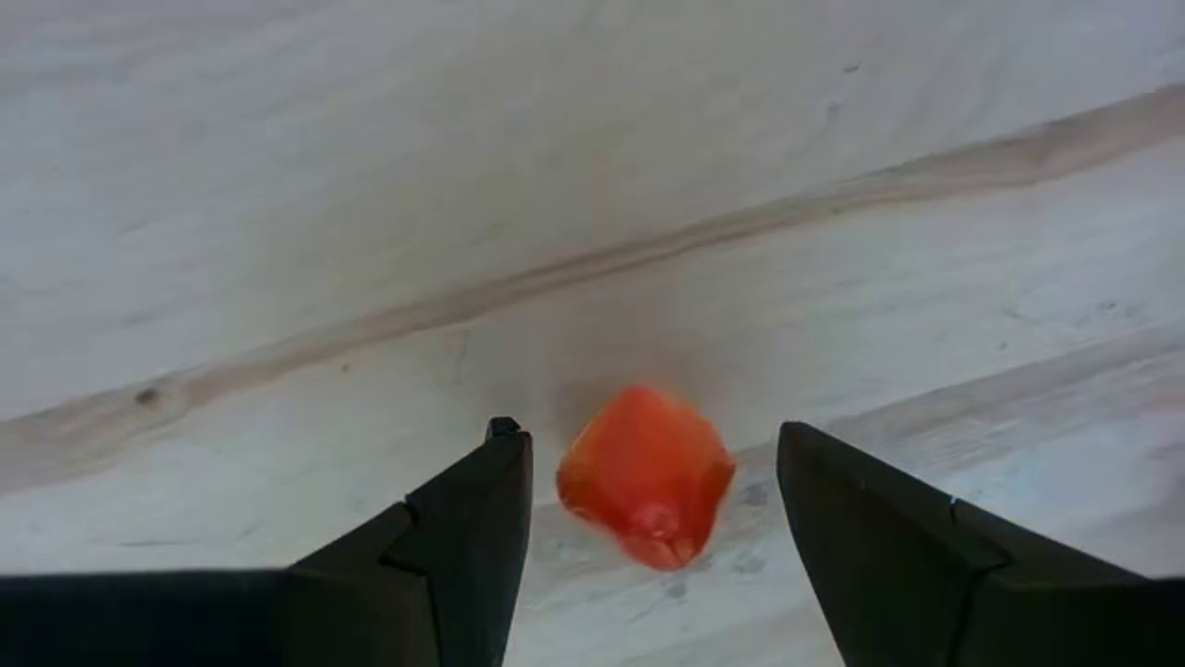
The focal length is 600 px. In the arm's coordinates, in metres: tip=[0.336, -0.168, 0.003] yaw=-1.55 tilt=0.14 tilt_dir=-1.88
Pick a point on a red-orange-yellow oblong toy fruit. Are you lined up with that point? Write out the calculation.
Red-orange-yellow oblong toy fruit: at (648, 465)
Spot straight below the gripper: (652, 444)
Gap right in the image: about -0.003 m
Gap up in the image: about 0.002 m
Image right, in the arm's axes = (cos(yaw), sin(yaw)) = (cos(-1.55), sin(-1.55)) = (0.021, -1.000)
Image up, in the arm's axes = (-sin(yaw), cos(yaw)) = (1.000, 0.021)
Move = gap right * image right + gap up * image up = -0.003 * (0.021, -1.000) + 0.002 * (1.000, 0.021) = (0.002, 0.003) m
Target = tip + move = (0.336, -0.168) + (0.002, 0.003) = (0.338, -0.165) m
Distance to move = sqrt(0.002^2 + 0.003^2) = 0.004 m
Lined up (within 0.02 m)? 0.004 < 0.02, so yes
